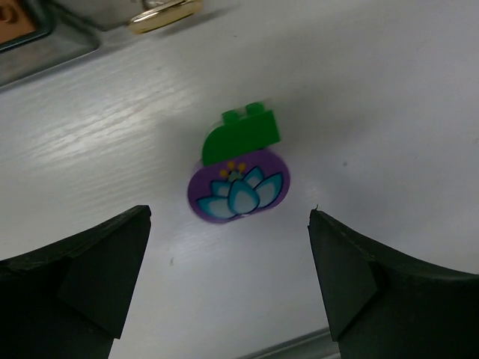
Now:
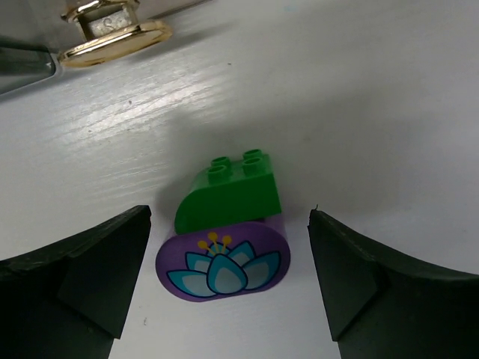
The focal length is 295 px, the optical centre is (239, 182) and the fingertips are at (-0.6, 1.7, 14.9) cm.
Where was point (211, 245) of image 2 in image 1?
[230, 173]
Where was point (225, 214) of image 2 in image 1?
[240, 145]
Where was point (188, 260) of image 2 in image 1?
[212, 188]
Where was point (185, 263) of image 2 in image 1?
[211, 190]
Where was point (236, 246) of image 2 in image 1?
[249, 171]
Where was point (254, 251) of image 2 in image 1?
[263, 174]
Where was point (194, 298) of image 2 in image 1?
[218, 221]
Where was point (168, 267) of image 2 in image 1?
[197, 195]
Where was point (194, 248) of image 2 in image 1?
[217, 177]
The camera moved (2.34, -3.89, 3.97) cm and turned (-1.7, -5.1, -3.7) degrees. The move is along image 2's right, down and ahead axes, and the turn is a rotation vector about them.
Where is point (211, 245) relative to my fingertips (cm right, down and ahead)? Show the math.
In image 1: (230, 173)
Lens distortion: small
Corrected for the turn = (230, 173) rotated by (1.7, 5.1, 3.7) degrees = (257, 164)
Disparity in y = 164 - 245 = -81 px
Pixels from centre = 164 - 182 = -18 px
Depth = (focal length * move down - pixels from centre * move ahead) / disparity = (295 * (-3.89) - (-18) * 3.97) / (-81) = (-1147.55 - (-71.46)) / (-81) = -1076.09 / (-81) = 13.3 cm
Right of the camera = (x - centre x) * depth / focal length = (211 - 239) * 13.3 / 295 = -1.3 cm
Down from the camera = (y - centre y) * depth / focal length = (245 - 182) * 13.3 / 295 = 2.8 cm
From the fingertips = (right, down, depth) - fingertips = (-1.3, 2.8, 13.3) - (-0.6, 1.7, 14.9) = (-0.7, 1.1, -1.6) cm
If I closed now, would that point be between the fingertips? yes
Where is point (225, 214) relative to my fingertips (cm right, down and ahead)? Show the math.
In image 1: (240, 145)
Lens distortion: small
Corrected for the turn = (240, 145) rotated by (1.7, 5.1, 3.7) degrees = (269, 137)
Disparity in y = 137 - 214 = -77 px
Pixels from centre = 137 - 182 = -45 px
Depth = (focal length * move down - pixels from centre * move ahead) / disparity = (295 * (-3.89) - (-45) * 3.97) / (-77) = (-1147.55 - (-178.65)) / (-77) = -968.9 / (-77) = 12.6 cm
Right of the camera = (x - centre x) * depth / focal length = (225 - 239) * 12.6 / 295 = -0.6 cm
Down from the camera = (y - centre y) * depth / focal length = (214 - 182) * 12.6 / 295 = 1.4 cm
From the fingertips = (right, down, depth) - fingertips = (-0.6, 1.4, 12.6) - (-0.6, 1.7, 14.9) = (0.0, -0.3, -2.3) cm
If I closed now, would that point be between the fingertips? no
